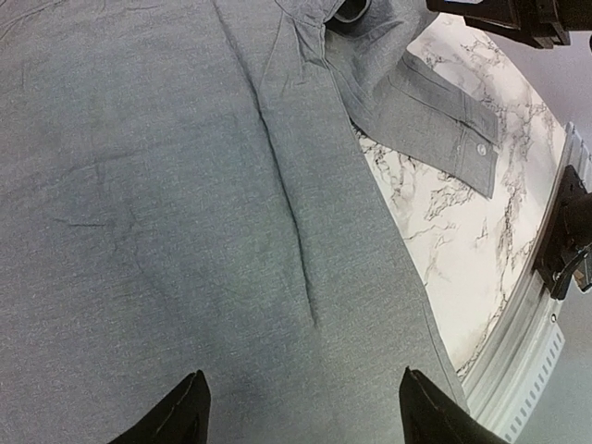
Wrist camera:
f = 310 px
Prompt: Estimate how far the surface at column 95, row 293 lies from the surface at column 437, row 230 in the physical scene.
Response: ~25.3 cm

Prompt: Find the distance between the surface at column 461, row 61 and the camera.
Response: ~30.3 cm

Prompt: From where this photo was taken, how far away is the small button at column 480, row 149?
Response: ~27.3 cm

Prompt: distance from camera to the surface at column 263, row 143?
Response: ~21.0 cm

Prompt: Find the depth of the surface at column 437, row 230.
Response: ~23.7 cm

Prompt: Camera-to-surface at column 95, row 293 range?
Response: ~16.3 cm

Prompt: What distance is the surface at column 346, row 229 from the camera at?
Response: ~21.2 cm

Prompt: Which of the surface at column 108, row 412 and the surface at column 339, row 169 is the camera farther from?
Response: the surface at column 339, row 169

